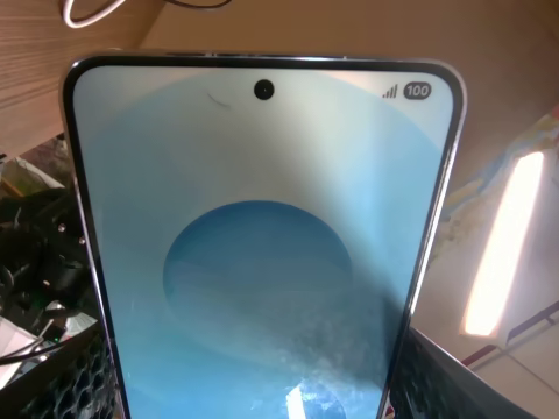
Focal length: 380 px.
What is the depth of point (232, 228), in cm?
7.7
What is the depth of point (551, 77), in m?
0.750
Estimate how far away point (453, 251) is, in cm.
254.2
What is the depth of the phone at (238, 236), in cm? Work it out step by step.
Physical size ≈ 7.1 cm
Edges: (86, 236), (431, 236)
Size in pixels = 431 - 86 = 345 px
Distance = focal length · physical size / size in pixels = 380 · 7.1 / 345 = 7.8 cm
